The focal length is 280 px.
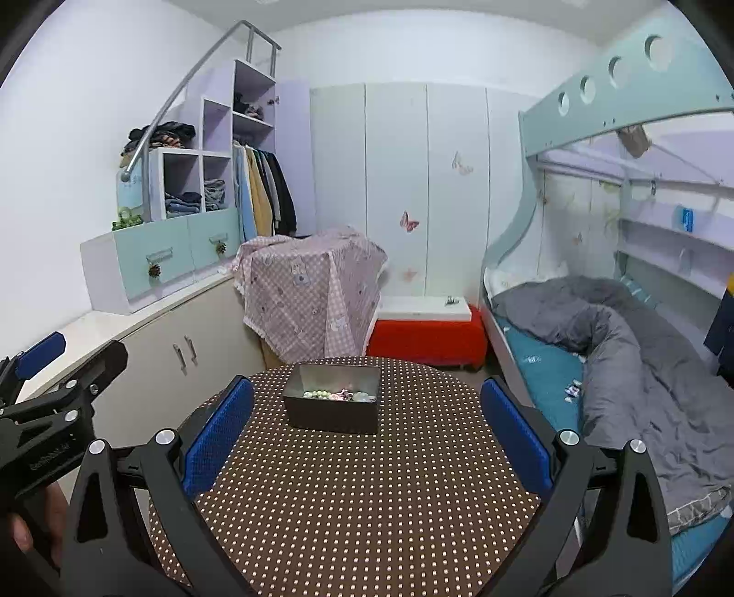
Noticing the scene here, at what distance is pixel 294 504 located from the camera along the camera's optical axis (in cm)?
27.4

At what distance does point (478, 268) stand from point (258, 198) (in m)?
1.41

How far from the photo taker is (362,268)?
1.52 meters

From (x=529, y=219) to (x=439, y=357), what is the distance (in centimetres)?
106.3

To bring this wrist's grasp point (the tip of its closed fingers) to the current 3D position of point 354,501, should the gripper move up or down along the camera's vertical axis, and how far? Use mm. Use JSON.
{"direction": "down", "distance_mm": 208}

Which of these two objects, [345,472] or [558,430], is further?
[558,430]

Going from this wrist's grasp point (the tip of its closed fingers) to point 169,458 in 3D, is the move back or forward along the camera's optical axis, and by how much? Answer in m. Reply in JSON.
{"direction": "back", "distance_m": 0.073}

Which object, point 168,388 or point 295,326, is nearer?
point 168,388

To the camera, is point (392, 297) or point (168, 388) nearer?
point (168, 388)

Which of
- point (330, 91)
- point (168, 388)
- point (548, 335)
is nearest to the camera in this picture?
point (168, 388)

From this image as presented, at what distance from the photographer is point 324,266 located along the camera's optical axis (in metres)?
1.16

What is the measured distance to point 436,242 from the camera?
5.770ft

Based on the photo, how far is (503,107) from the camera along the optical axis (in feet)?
4.45

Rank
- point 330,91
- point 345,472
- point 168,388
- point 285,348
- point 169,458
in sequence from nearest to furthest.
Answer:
point 169,458
point 345,472
point 168,388
point 285,348
point 330,91

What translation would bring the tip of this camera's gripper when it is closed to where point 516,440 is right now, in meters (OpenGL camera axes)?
(0.049, -0.010, 0.054)

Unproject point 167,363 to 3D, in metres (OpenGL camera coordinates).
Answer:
(-0.676, -0.218, -0.778)

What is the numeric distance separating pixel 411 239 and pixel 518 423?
1.77 metres

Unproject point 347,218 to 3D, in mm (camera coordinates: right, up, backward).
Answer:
(-117, 528, -1797)

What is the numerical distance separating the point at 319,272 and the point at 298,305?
7.14 inches

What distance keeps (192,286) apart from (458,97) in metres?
1.82

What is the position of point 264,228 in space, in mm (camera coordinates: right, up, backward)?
(-536, 381, -1416)

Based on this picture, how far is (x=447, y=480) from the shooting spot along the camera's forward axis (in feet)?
0.99

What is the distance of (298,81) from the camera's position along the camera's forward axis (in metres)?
1.43

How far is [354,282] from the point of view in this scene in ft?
4.63

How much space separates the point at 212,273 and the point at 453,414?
1149 millimetres

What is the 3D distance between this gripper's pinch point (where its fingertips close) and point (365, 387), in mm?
361

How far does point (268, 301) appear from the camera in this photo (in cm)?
126.4
